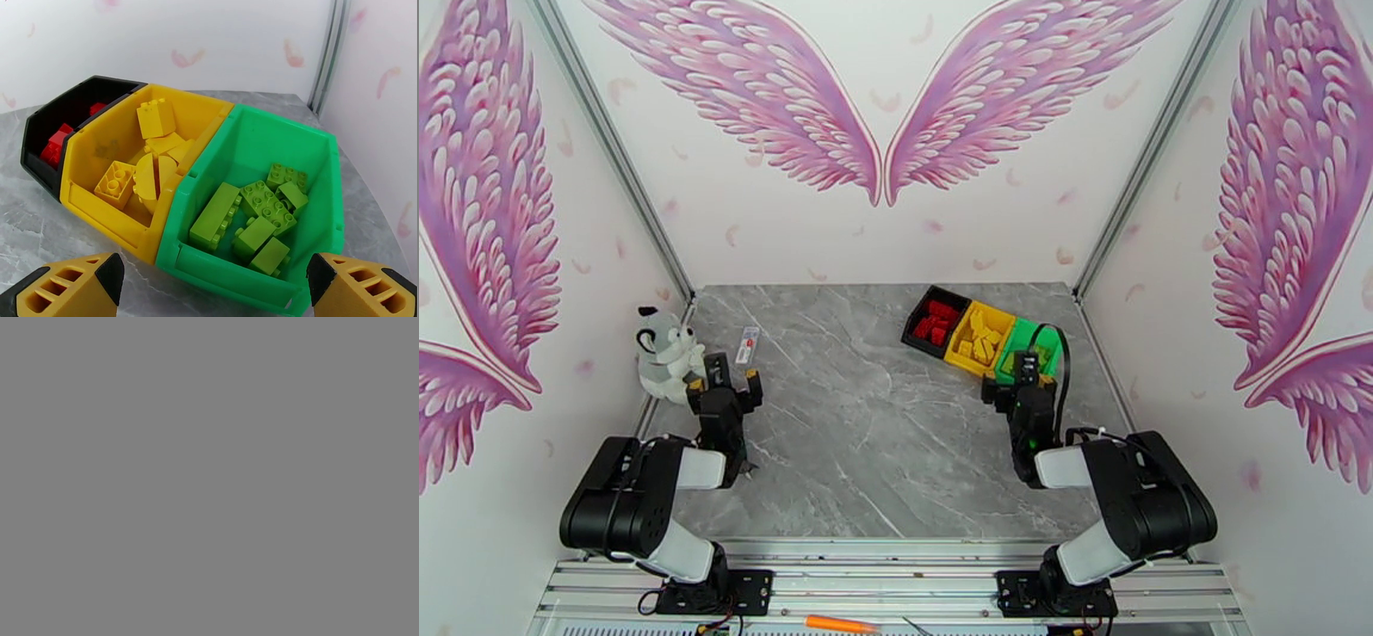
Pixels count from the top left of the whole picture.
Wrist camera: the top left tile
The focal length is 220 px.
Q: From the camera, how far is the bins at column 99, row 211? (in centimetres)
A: Approximately 16.5 centimetres.
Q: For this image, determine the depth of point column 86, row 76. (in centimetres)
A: Approximately 37.8 centimetres.
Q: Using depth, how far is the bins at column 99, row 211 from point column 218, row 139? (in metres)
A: Approximately 0.121 metres.
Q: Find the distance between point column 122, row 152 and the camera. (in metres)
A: Approximately 0.247 metres.
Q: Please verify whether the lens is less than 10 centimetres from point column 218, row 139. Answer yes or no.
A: No.
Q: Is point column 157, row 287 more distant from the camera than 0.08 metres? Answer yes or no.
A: Yes.
